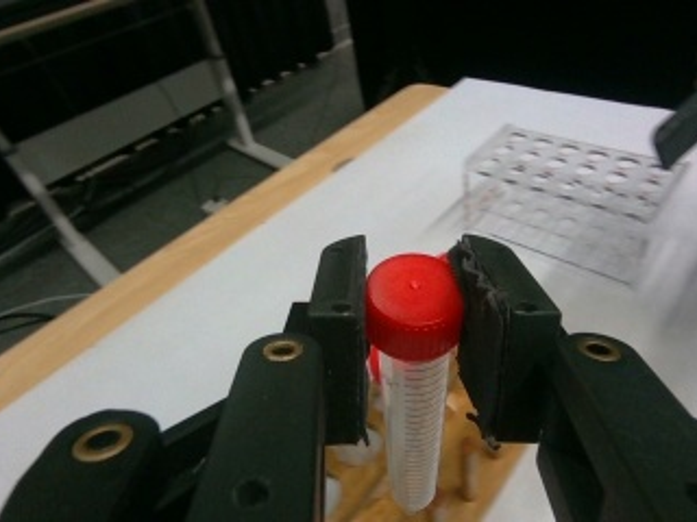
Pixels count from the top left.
The point at column 414, row 201 has a depth from the camera of 19.5 in.
The point at column 75, row 144 has a depth from the camera of 62.0 in.
The red-capped tube near column 412, row 368 has a depth from the camera of 3.8 in.
